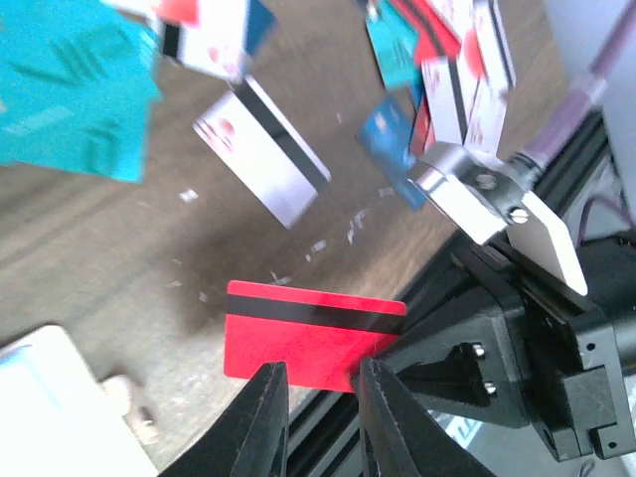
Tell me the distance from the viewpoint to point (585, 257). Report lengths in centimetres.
Somewhere near 17.8 centimeters.
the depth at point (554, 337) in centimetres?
Around 15.2 centimeters.
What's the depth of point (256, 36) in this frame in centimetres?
Its depth is about 25.0 centimeters.
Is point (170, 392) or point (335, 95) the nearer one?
It looks like point (170, 392) is nearer.
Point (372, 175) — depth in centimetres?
Estimated at 30.5 centimeters.
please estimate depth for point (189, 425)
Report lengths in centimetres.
Approximately 22.8 centimeters.
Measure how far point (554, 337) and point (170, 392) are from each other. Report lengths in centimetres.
19.8 centimeters
